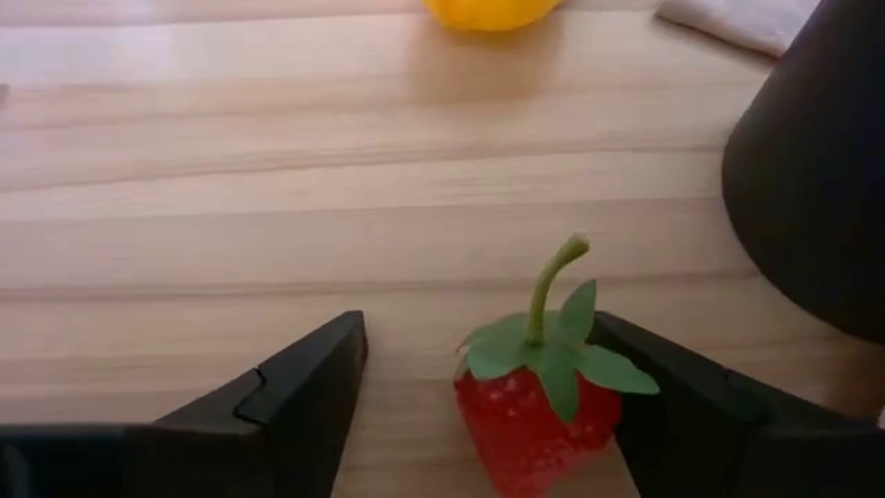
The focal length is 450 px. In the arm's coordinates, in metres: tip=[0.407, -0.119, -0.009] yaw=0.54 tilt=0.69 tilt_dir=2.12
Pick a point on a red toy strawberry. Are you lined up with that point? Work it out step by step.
Red toy strawberry: at (539, 382)
Going straight down, the gripper lands at: (483, 328)
Error right in the picture: about 0.007 m
Error up in the picture: about -0.014 m
Picture right, in the arm's axes = (cos(yaw), sin(yaw)) = (cos(0.54), sin(0.54)) = (0.858, 0.514)
Picture up, in the arm's axes = (-sin(yaw), cos(yaw)) = (-0.514, 0.858)
Move = error right * picture right + error up * picture up = 0.007 * (0.858, 0.514) + (-0.014) * (-0.514, 0.858) = (0.013, -0.008) m
Goal = tip + move = (0.407, -0.119) + (0.013, -0.008) = (0.420, -0.127) m
Length of the move = sqrt(0.013^2 + (-0.008)^2) = 0.015 m
Lined up (within 0.02 m)? 0.015 < 0.02, so yes
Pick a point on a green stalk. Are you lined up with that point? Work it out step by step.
Green stalk: at (535, 329)
Going straight down, the gripper lands at: (483, 328)
Error right in the picture: about 0.007 m
Error up in the picture: about -0.005 m
Picture right, in the arm's axes = (cos(yaw), sin(yaw)) = (cos(0.54), sin(0.54)) = (0.858, 0.514)
Picture up, in the arm's axes = (-sin(yaw), cos(yaw)) = (-0.514, 0.858)
Move = error right * picture right + error up * picture up = 0.007 * (0.858, 0.514) + (-0.005) * (-0.514, 0.858) = (0.009, -0.001) m
Goal = tip + move = (0.407, -0.119) + (0.009, -0.001) = (0.416, -0.120) m
Length of the move = sqrt(0.009^2 + (-0.001)^2) = 0.009 m
Lined up (within 0.02 m)? 0.009 < 0.02, so yes
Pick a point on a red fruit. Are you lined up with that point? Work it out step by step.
Red fruit: at (533, 447)
Going straight down, the gripper lands at: (483, 328)
Error right in the picture: about 0.005 m
Error up in the picture: about -0.024 m
Picture right, in the arm's axes = (cos(yaw), sin(yaw)) = (cos(0.54), sin(0.54)) = (0.858, 0.514)
Picture up, in the arm's axes = (-sin(yaw), cos(yaw)) = (-0.514, 0.858)
Move = error right * picture right + error up * picture up = 0.005 * (0.858, 0.514) + (-0.024) * (-0.514, 0.858) = (0.017, -0.018) m
Goal = tip + move = (0.407, -0.119) + (0.017, -0.018) = (0.424, -0.137) m
Length of the move = sqrt(0.017^2 + (-0.018)^2) = 0.025 m
Lined up (within 0.02 m)? 0.025 >= 0.02, so no
